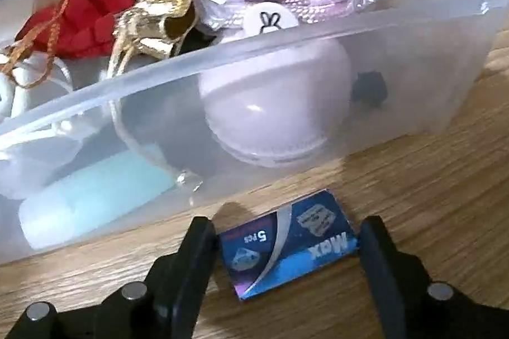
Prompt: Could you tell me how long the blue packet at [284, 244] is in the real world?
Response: I make the blue packet at [284, 244] about 4.7 cm.

